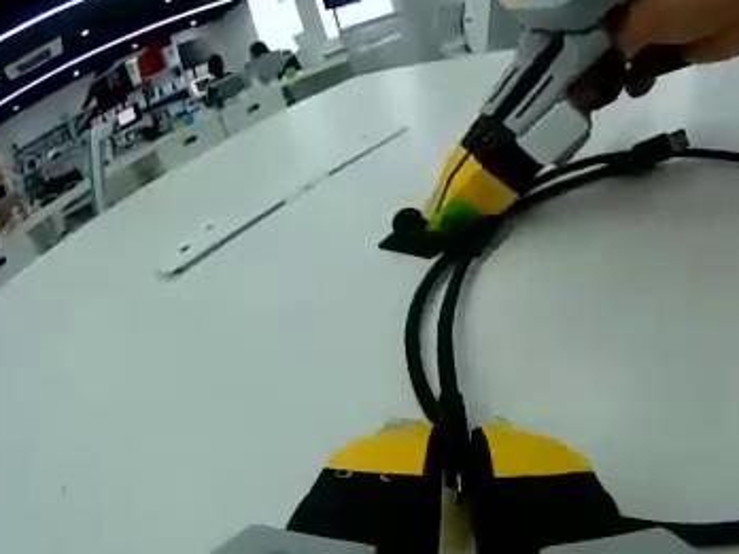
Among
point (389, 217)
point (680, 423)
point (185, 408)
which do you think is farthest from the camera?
point (389, 217)

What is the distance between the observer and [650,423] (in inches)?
4.30

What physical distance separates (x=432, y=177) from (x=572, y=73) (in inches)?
6.47

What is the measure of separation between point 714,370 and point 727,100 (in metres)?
0.29

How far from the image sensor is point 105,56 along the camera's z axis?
17.675ft

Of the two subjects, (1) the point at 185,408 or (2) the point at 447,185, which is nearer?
(1) the point at 185,408

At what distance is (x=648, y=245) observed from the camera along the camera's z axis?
172 mm

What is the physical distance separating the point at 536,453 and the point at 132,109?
4929mm

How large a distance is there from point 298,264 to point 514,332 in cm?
15.8

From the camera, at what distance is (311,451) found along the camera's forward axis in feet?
0.51

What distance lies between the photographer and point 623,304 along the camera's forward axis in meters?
0.15

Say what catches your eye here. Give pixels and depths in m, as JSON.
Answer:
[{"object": "long white power strip", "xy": [277, 204], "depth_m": 0.397}, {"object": "white desk", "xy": [117, 389], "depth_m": 0.233}]

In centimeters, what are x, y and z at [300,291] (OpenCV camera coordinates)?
(-3.9, 0.9, 25.4)

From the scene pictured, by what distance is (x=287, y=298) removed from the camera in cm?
25.3

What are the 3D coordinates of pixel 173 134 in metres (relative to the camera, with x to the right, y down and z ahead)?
(-1.033, -0.676, 2.061)

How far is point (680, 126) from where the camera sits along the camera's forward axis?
0.833ft

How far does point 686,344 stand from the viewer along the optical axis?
0.12 meters

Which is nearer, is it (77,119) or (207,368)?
(207,368)
